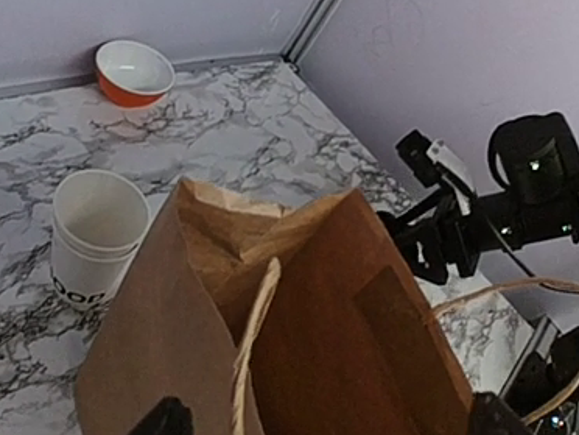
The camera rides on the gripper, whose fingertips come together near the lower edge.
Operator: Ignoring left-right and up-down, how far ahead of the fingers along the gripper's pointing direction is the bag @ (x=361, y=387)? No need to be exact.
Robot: 147 mm
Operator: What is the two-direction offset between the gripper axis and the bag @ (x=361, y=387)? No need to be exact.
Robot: right 22 mm, then down 169 mm
